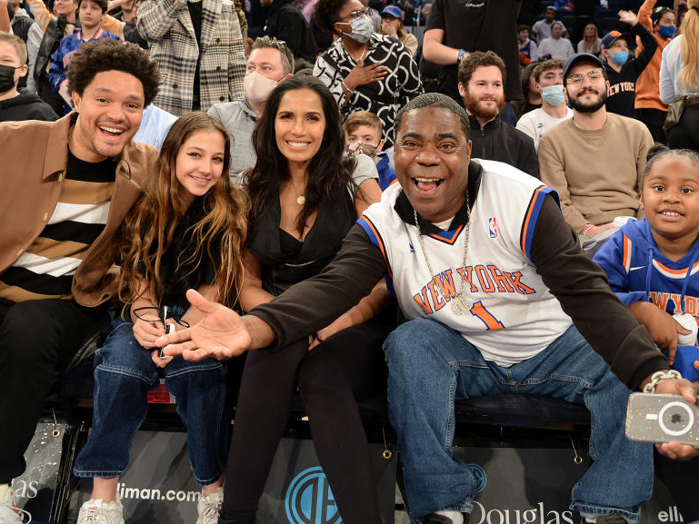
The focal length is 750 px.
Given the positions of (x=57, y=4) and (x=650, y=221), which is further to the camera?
(x=57, y=4)

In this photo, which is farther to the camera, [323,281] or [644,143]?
[644,143]

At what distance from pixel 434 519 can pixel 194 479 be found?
897 mm

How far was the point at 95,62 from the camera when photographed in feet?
9.24

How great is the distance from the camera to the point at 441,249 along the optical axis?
2452 mm

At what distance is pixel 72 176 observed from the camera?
9.16 ft

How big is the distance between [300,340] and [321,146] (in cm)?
94

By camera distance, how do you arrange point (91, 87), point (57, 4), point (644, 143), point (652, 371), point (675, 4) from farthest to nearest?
point (675, 4), point (57, 4), point (644, 143), point (91, 87), point (652, 371)

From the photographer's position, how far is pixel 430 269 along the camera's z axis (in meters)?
2.46

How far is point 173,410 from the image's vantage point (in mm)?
2778

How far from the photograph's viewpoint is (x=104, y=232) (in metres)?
2.69

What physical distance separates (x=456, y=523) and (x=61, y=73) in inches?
185

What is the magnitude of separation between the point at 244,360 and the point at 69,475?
0.74m

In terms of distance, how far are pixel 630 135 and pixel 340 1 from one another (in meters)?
1.81

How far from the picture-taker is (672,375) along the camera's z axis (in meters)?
1.91

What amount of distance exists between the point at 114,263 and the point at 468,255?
1385 mm

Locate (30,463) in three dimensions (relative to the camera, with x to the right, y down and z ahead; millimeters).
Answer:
(-1152, 728, 2695)

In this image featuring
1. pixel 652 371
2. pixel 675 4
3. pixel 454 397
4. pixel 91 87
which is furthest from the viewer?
pixel 675 4

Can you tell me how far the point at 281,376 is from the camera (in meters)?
2.25

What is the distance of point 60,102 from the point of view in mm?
5793

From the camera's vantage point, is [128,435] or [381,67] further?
[381,67]

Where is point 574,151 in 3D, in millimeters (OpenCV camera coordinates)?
(1243, -614, 4178)

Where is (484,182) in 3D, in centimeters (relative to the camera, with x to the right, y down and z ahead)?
(44, -26, 247)
